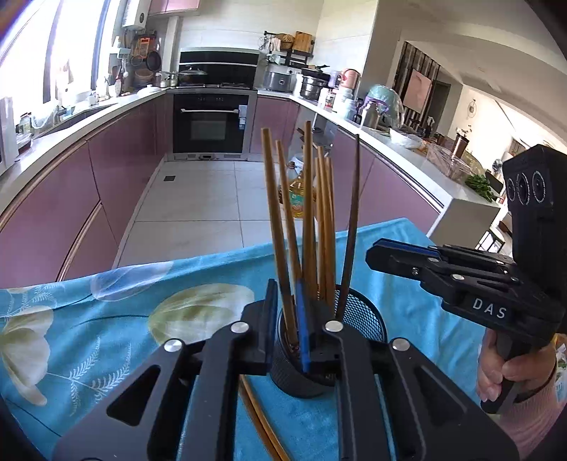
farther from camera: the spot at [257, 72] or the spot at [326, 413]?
The spot at [257, 72].
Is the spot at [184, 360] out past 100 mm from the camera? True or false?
False.
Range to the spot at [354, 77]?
1306 mm.
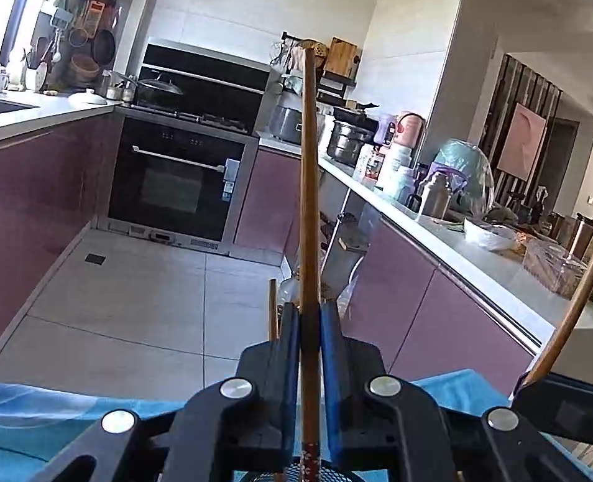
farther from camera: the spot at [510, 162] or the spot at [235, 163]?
The spot at [510, 162].
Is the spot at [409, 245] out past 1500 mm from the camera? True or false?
False.
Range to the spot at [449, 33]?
1569 mm.
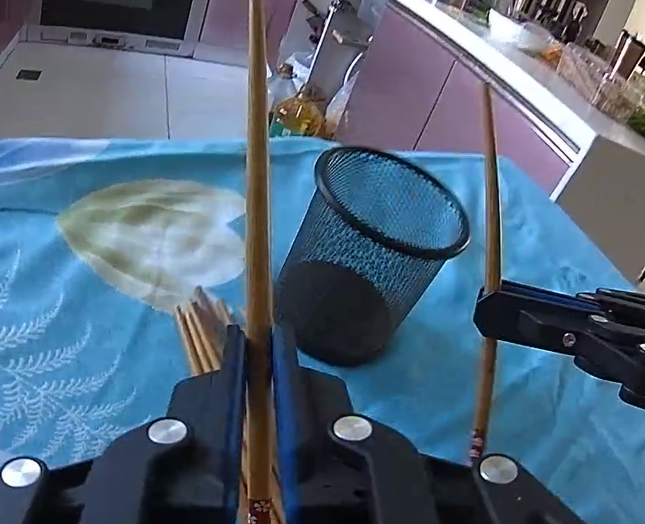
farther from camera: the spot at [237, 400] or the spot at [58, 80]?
The spot at [58, 80].
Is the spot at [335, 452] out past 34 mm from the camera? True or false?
True.
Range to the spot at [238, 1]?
2091 mm.
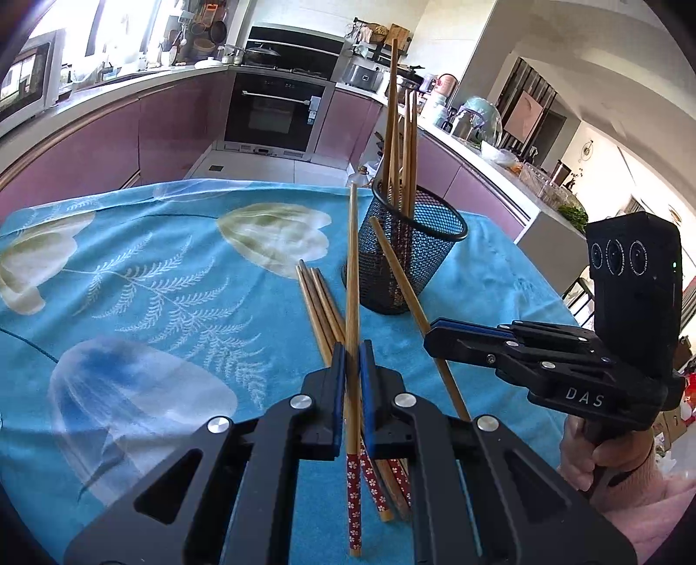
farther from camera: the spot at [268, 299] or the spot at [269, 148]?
The spot at [269, 148].
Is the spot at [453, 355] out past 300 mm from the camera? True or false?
False.
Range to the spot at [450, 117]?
1217 mm.
